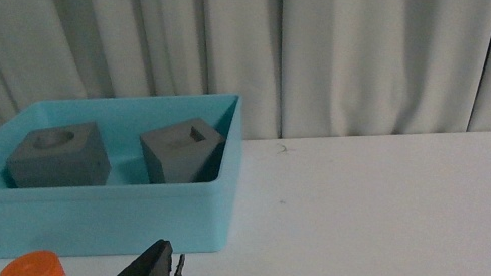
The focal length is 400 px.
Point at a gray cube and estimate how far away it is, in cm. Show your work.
Location: (61, 155)
Edges: (10, 157), (106, 153)
Span in pixels = √((106 − 10)² + (157 − 153)²) = 96 px
Physical span ≈ 12.2 cm
Depth = focal length × physical span ÷ span in pixels = 400 × 12.2 ÷ 96 = 50.8 cm
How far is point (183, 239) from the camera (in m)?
0.447
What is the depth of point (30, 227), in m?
0.434
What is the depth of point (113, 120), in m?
0.622
